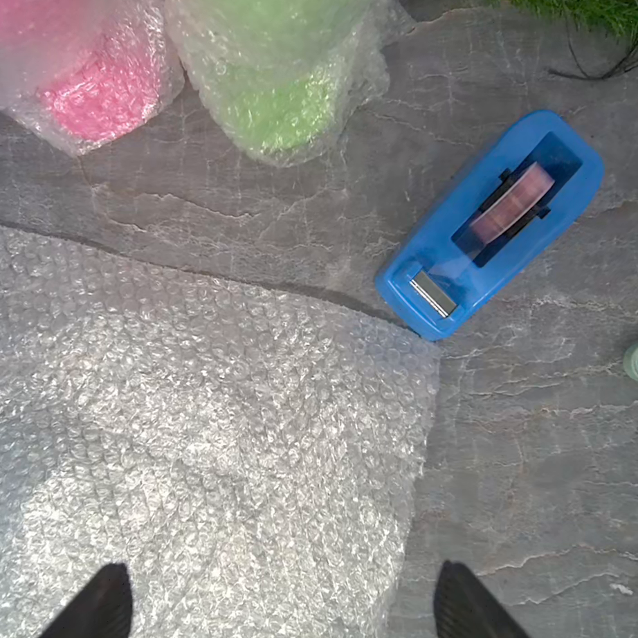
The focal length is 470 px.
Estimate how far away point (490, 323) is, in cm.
28.1
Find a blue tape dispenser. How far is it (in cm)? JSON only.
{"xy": [508, 207], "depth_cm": 22.8}
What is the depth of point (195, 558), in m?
0.281
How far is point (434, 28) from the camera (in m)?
0.286
